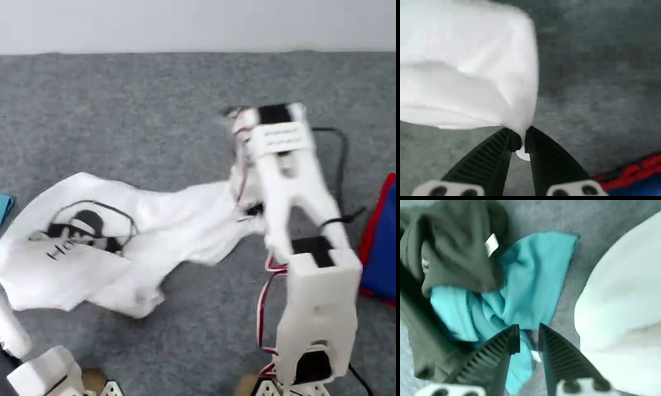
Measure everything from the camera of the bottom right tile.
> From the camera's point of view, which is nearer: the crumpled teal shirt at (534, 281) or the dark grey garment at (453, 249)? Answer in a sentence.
Of the crumpled teal shirt at (534, 281) and the dark grey garment at (453, 249), the lower depth value goes to the dark grey garment.
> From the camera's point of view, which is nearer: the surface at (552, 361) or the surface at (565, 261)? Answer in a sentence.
Of the surface at (552, 361) and the surface at (565, 261), the lower depth value goes to the surface at (552, 361).
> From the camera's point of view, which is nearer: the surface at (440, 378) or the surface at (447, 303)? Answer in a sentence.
Of the surface at (440, 378) and the surface at (447, 303), the lower depth value goes to the surface at (447, 303).
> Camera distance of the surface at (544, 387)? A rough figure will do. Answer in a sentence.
The picture puts the surface at (544, 387) at a depth of 23 cm.
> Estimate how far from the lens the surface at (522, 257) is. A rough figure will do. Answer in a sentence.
The range from the camera to the surface at (522, 257) is 20 cm.
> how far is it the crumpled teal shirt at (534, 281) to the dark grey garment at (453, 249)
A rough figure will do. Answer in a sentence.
The Euclidean distance from the crumpled teal shirt at (534, 281) to the dark grey garment at (453, 249) measures 9 cm.
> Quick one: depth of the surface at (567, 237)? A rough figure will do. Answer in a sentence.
Looking through the camera, the surface at (567, 237) is about 20 cm away.
